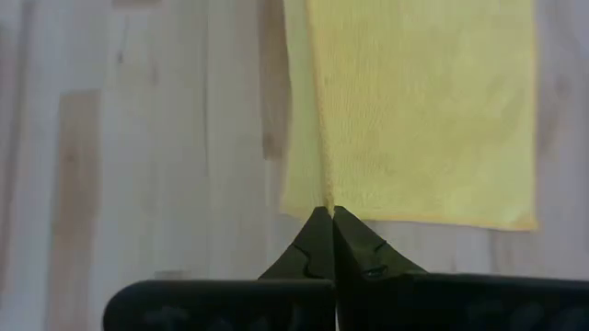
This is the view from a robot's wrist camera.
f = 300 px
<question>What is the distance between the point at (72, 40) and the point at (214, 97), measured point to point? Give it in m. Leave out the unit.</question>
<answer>0.145</answer>
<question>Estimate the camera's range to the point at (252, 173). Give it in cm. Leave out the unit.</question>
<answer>23.0</answer>
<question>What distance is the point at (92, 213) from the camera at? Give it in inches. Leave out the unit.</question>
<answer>9.3</answer>
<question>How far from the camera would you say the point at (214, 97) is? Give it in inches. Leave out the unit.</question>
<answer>9.5</answer>
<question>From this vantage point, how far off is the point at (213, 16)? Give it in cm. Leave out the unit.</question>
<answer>25.1</answer>
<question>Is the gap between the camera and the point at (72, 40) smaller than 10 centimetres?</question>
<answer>No</answer>
